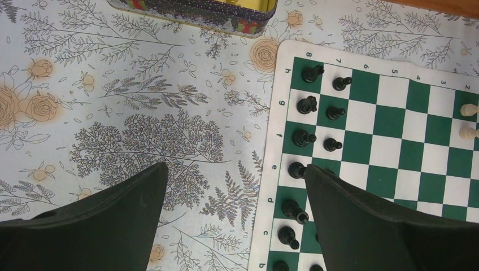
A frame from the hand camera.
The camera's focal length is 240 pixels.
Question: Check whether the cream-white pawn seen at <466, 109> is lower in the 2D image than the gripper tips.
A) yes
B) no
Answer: B

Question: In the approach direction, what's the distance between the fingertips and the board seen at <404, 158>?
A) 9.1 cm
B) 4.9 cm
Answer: A

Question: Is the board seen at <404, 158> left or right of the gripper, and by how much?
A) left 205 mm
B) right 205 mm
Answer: B

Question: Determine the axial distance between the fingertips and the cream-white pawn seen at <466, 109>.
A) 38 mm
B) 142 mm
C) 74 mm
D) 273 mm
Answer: B

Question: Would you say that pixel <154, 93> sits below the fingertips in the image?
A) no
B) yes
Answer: A

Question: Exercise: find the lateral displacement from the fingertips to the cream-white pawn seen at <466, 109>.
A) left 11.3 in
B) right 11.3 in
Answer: B

